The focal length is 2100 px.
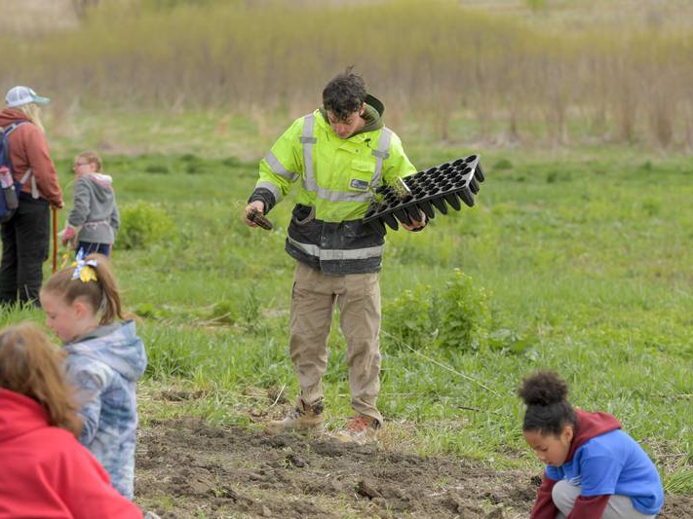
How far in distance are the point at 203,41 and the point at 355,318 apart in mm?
50771

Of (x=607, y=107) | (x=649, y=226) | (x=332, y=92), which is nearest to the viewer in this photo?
(x=332, y=92)

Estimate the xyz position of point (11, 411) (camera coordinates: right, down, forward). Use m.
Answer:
(-1.05, 0.47, 6.54)

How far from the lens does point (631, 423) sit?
13037mm

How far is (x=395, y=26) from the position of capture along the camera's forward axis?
6063 centimetres

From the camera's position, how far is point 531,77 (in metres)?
54.2

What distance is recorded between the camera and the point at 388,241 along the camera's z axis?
26752 millimetres

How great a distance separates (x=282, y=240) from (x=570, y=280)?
4449mm

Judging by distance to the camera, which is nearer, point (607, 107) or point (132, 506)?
point (132, 506)

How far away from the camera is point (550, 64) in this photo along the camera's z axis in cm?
5455

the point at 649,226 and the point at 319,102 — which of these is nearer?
the point at 649,226

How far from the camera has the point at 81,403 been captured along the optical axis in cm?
736

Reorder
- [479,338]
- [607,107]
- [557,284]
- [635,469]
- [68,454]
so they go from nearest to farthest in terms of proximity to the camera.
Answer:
[68,454] → [635,469] → [479,338] → [557,284] → [607,107]

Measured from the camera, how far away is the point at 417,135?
54851 millimetres

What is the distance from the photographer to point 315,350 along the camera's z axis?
1266 cm

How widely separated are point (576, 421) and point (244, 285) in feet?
43.1

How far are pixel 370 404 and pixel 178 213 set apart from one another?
60.9ft

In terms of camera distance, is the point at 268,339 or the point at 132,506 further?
the point at 268,339

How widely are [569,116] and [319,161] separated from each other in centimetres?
4329

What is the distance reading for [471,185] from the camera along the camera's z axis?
11.6 meters

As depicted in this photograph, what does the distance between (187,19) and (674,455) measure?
5414cm

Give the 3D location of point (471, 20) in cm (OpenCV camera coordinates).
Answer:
(361, -692, 6076)

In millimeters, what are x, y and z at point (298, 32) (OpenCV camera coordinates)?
(-1379, -6556, 60527)
